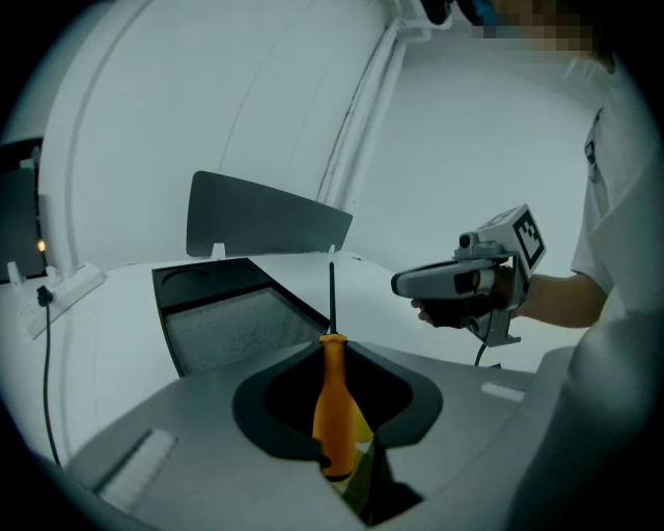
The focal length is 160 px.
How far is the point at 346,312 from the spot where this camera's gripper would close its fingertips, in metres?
0.312

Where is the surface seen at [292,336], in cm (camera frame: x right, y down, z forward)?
(-5.7, 10.3, 20.6)

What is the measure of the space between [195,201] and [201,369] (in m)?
0.395

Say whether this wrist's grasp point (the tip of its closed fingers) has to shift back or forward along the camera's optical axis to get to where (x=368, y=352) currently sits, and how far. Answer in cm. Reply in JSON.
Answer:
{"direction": "back", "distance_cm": 2.1}

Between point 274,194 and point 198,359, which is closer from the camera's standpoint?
point 198,359

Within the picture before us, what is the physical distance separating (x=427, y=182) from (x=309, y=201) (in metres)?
0.733

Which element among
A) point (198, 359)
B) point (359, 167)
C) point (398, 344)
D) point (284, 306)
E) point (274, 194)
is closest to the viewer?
point (198, 359)

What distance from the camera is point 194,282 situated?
0.681ft

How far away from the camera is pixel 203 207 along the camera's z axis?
334 mm

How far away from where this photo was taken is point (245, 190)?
403mm

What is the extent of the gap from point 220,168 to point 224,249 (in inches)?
10.58

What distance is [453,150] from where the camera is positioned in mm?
685

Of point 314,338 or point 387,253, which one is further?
point 387,253

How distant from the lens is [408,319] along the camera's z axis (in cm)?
46.5

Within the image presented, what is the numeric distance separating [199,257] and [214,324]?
13.42 inches

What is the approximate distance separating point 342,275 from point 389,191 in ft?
2.171

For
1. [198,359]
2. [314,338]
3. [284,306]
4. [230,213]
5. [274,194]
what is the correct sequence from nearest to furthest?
1. [198,359]
2. [314,338]
3. [284,306]
4. [230,213]
5. [274,194]

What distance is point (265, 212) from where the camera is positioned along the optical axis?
49.1 cm

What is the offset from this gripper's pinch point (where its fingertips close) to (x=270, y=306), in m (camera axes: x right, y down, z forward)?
(-0.113, 0.019, 0.140)

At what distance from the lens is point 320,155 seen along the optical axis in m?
0.692

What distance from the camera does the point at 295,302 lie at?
0.896 ft

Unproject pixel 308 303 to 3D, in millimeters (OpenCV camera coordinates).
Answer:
(-61, 103, 398)

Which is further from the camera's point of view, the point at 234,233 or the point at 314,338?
the point at 234,233

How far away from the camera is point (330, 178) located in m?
0.764

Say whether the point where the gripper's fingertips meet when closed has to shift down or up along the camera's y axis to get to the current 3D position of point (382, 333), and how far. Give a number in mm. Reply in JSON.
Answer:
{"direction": "down", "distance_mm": 123}

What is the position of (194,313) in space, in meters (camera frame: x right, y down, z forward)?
(-0.190, 0.069, 0.170)

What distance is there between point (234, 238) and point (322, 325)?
40.1cm
